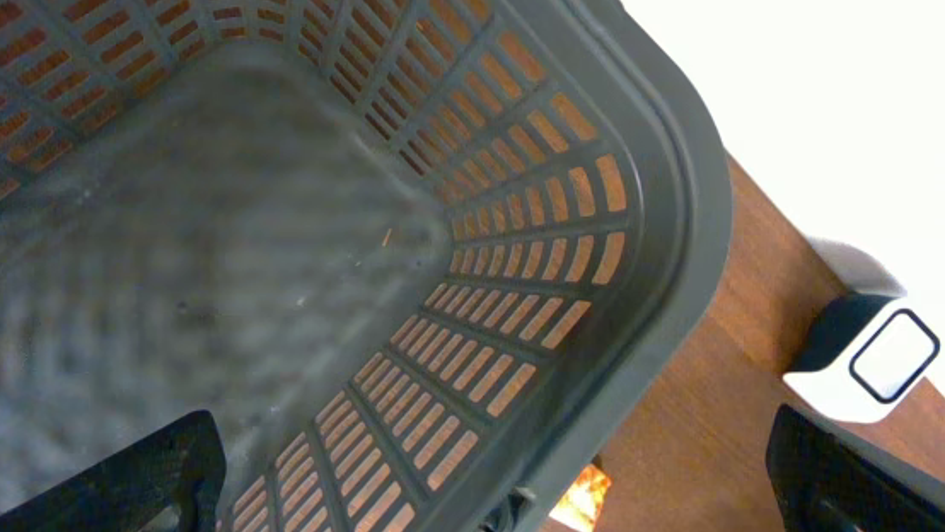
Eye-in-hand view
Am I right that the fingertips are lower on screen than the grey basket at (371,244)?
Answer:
Yes.
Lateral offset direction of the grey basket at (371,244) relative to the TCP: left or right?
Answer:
Left.
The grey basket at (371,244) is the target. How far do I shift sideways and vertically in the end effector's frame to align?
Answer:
9.8 cm to the left, 11.4 cm down.
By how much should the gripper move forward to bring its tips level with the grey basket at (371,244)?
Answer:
30.8 cm.
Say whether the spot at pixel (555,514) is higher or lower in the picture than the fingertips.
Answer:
Lower.
